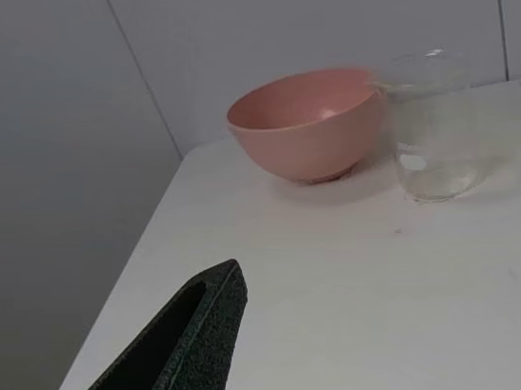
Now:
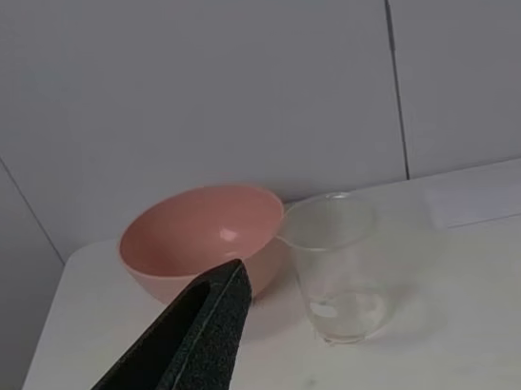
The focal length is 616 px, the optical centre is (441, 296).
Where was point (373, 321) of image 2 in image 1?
[463, 184]
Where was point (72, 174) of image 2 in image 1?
[193, 72]
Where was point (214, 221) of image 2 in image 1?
[316, 102]
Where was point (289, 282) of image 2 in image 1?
[382, 158]
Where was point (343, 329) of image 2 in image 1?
[432, 188]
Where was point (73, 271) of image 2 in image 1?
[190, 162]
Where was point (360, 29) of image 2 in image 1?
out of view
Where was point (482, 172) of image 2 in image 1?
out of view
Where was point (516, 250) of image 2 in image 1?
out of view
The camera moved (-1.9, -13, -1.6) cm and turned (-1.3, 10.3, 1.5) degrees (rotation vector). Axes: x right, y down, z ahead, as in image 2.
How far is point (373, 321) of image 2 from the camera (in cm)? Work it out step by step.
Same point in image 1: (463, 184)
Lens distortion: small
With the camera's turn undone = (463, 184) rotated by (1.3, -10.3, -1.5) degrees = (348, 169)
Parallax in y = 169 - 321 = -152 px
Pixels from centre = 169 - 296 = -127 px
Depth = (focal length · move down - pixels from centre · move ahead) / parallax = (616 · (-13) - (-127) · (-1.6)) / (-152) = (-8008 - 203.2) / (-152) = -8211.2 / (-152) = 54.0 cm
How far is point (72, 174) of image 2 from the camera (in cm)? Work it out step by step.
Same point in image 1: (193, 72)
Lens distortion: small
With the camera's turn undone = (193, 72) rotated by (1.3, -10.3, -1.5) degrees = (43, 42)
Parallax in y = 42 - 174 = -132 px
Pixels from centre = 42 - 296 = -254 px
Depth = (focal length · move down - pixels from centre · move ahead) / parallax = (616 · (-13) - (-254) · (-1.6)) / (-132) = (-8008 - 406.4) / (-132) = -8414.4 / (-132) = 63.7 cm
